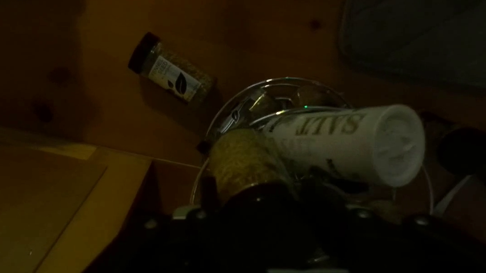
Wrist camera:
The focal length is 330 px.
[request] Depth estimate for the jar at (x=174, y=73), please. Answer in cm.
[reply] approx. 34.8 cm
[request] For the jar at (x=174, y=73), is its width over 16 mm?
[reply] yes
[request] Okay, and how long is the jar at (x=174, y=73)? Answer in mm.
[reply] approx. 89 mm
